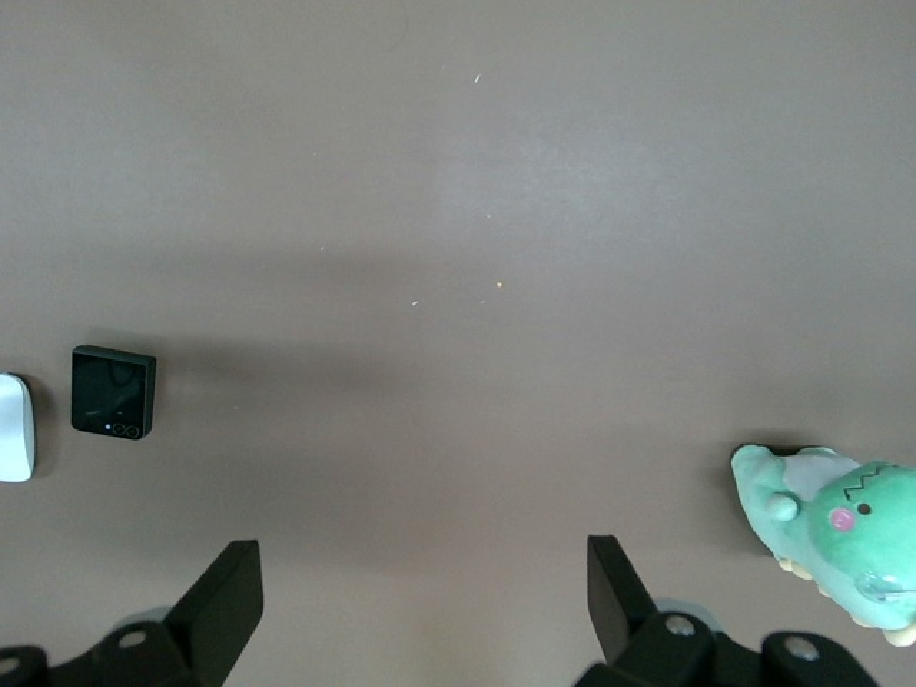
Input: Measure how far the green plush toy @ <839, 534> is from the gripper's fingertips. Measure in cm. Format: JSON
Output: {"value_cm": 39}
